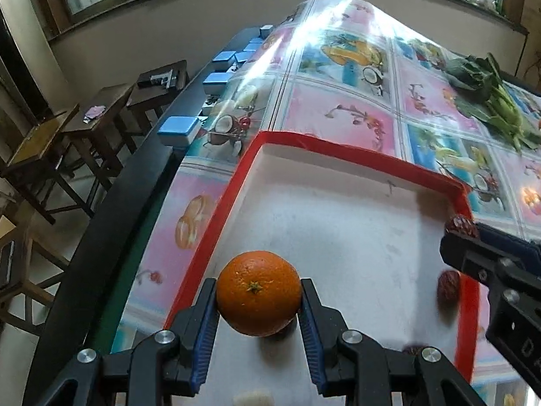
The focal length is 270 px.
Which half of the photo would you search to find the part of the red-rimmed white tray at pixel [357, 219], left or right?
Right

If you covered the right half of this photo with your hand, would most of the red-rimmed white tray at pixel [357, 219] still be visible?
No

